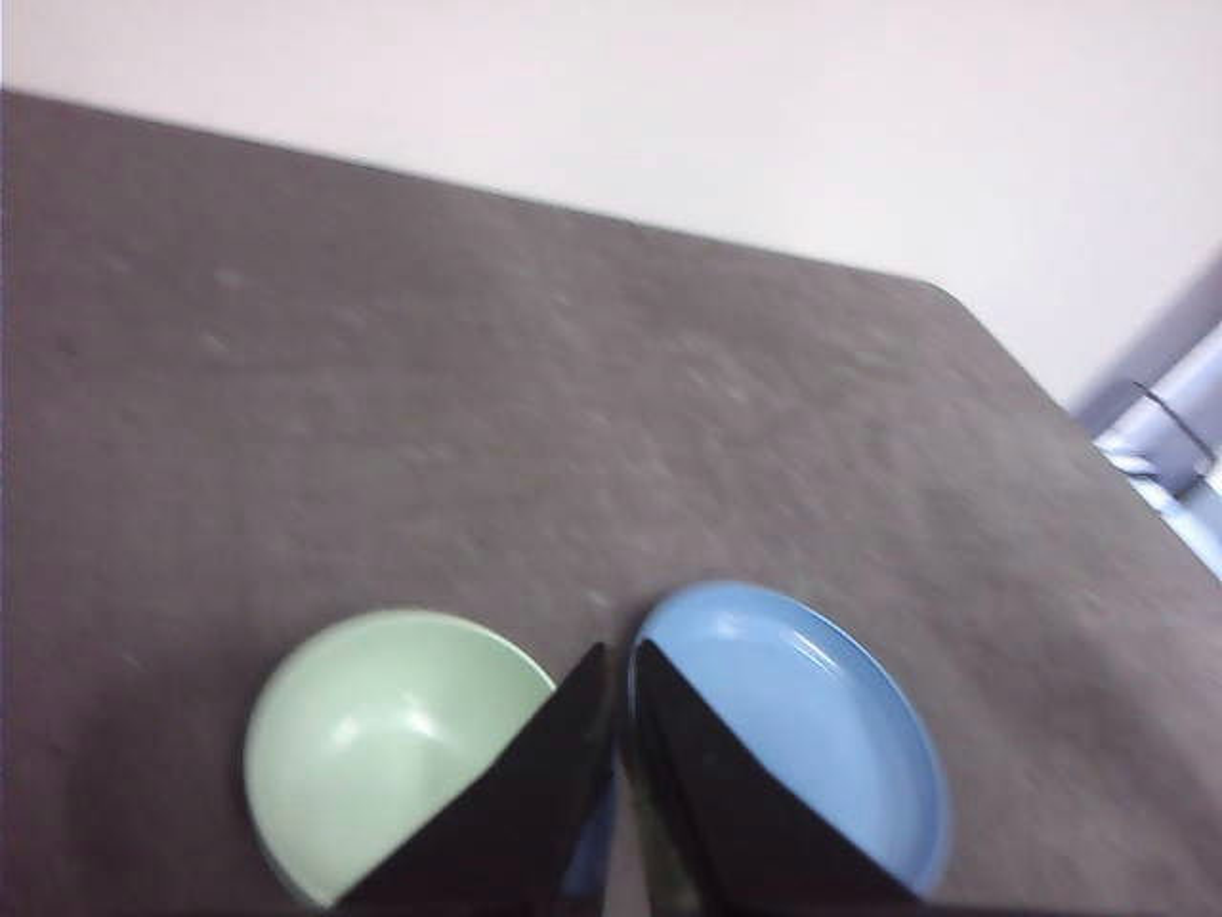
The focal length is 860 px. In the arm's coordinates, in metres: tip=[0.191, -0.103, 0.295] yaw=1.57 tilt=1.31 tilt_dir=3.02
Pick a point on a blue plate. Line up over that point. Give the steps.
Blue plate: pixel (791, 682)
Spot straight below the gripper: below the image
Offset right in the image ≈ 0.226 m
Offset up in the image ≈ 0.264 m
Image right, in the arm's axes = (cos(yaw), sin(yaw)) = (cos(1.57), sin(1.57)) = (0.001, 1.000)
Image up, in the arm's axes = (-sin(yaw), cos(yaw)) = (-1.000, 0.001)
Move = offset right × image right + offset up × image up = 0.226 × (0.001, 1.000) + 0.264 × (-1.000, 0.001) = (-0.264, 0.226) m
Goal = tip + move = (0.191, -0.103) + (-0.264, 0.226) = (-0.073, 0.123) m
Distance to move = √((-0.264)² + 0.226²) = 0.348 m
Lined up to begin with (within 0.02 m)? 0.348 ≥ 0.02, so no
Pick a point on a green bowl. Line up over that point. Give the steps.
Green bowl: pixel (392, 707)
Spot straight below the gripper: below the image
Offset right in the image ≈ -0.007 m
Offset up in the image ≈ 0.168 m
Image right, in the arm's axes = (cos(yaw), sin(yaw)) = (cos(1.57), sin(1.57)) = (0.001, 1.000)
Image up, in the arm's axes = (-sin(yaw), cos(yaw)) = (-1.000, 0.001)
Move = offset right × image right + offset up × image up = -0.007 × (0.001, 1.000) + 0.168 × (-1.000, 0.001) = (-0.168, -0.007) m
Goal = tip + move = (0.191, -0.103) + (-0.168, -0.007) = (0.023, -0.110) m
Distance to move = √((-0.168)² + (-0.007)²) = 0.168 m
Lined up to begin with (within 0.02 m)? 0.168 ≥ 0.02, so no
